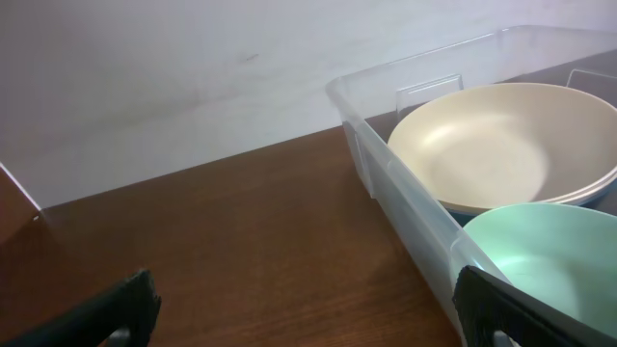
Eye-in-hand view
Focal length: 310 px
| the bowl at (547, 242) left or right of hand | Right. |
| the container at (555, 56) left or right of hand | Right. |
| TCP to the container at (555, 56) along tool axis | 32.3 cm. |
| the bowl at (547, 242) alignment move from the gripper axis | Right: 17.3 cm, down: 7.2 cm. |
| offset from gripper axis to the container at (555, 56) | Right: 29.2 cm, up: 3.6 cm. |
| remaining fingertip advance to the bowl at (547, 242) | 11.1 cm. |
